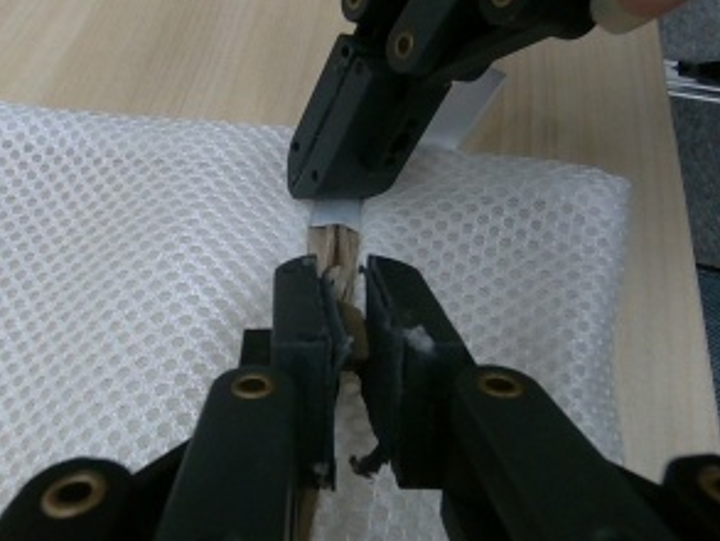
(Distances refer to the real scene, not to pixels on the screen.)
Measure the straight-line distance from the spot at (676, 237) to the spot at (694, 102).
119.9cm.
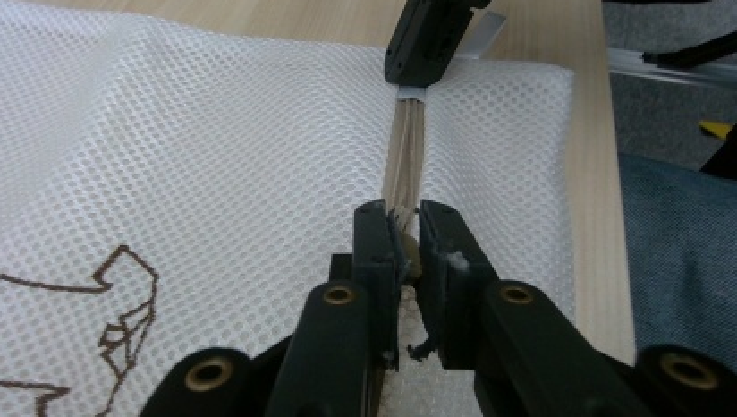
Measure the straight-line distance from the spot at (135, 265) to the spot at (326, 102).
10.0cm.
